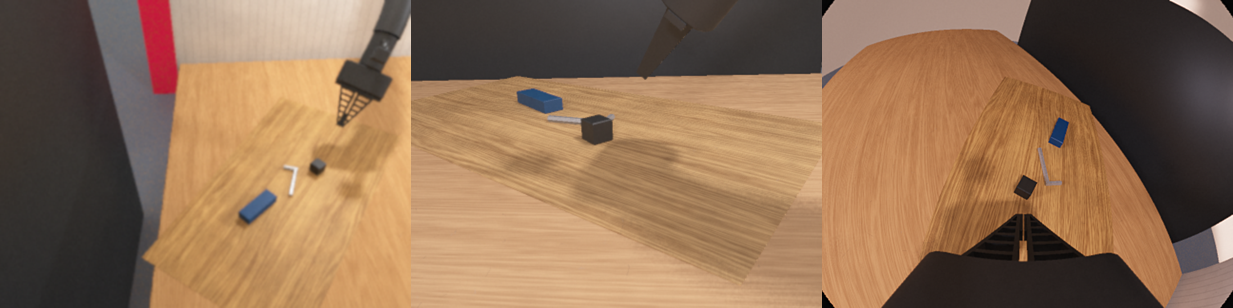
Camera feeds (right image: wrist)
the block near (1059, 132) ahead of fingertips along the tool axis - 7.8 inches
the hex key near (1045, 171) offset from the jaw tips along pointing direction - 5.3 inches
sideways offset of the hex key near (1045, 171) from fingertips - Right by 1.5 inches
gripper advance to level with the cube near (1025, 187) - 3.4 inches
